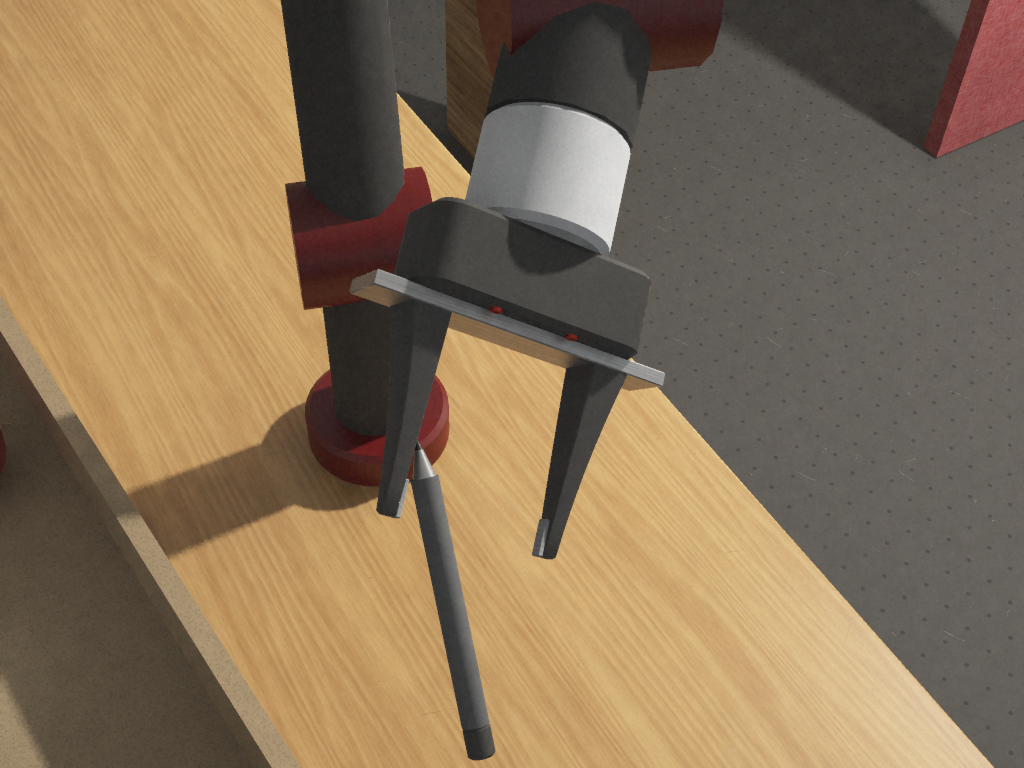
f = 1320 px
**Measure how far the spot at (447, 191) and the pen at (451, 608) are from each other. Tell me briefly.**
Approximately 73 cm.

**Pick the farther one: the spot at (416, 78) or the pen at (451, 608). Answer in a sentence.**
The spot at (416, 78) is the more distant one.

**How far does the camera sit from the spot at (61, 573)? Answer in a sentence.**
The spot at (61, 573) sits about 90 cm away.

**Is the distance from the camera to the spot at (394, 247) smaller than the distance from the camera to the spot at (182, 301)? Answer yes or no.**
yes

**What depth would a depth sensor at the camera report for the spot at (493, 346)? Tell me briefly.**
About 105 cm.

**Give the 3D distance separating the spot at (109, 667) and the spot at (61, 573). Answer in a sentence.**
I'd say 8 cm.

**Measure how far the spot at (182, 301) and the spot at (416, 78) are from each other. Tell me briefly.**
Around 132 cm.

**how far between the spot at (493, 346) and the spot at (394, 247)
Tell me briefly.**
26 cm

